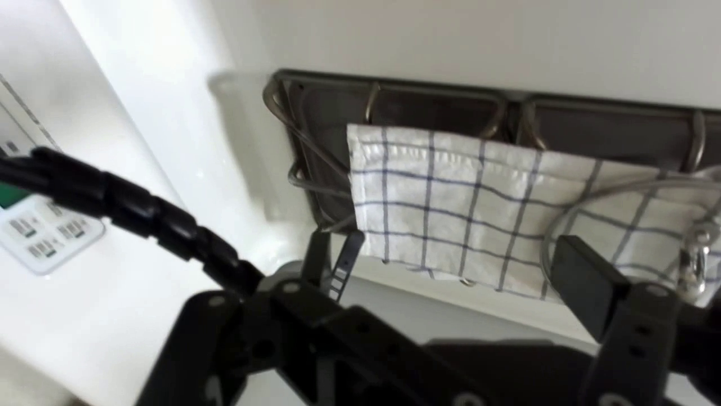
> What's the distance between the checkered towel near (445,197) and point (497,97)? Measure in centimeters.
9.0 centimeters
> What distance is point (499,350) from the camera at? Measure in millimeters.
93 millimeters
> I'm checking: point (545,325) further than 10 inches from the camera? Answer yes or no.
Yes
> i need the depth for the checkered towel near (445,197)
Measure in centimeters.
35.2 centimeters
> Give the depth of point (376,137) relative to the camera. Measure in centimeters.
33.0 centimeters
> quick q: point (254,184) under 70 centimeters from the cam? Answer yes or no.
Yes
